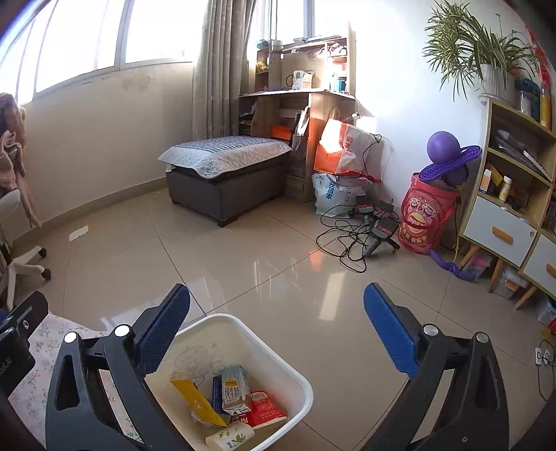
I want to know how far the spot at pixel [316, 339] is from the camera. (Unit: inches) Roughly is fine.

The spot at pixel [316, 339] sits about 22 in away.

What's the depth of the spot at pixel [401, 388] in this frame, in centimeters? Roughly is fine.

Close to 38 cm.

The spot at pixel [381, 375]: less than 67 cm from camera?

Yep

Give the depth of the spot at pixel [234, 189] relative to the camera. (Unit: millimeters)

Around 1028 mm.

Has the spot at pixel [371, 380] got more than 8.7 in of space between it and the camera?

Yep

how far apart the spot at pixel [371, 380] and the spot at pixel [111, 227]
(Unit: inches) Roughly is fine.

Roughly 59 in.

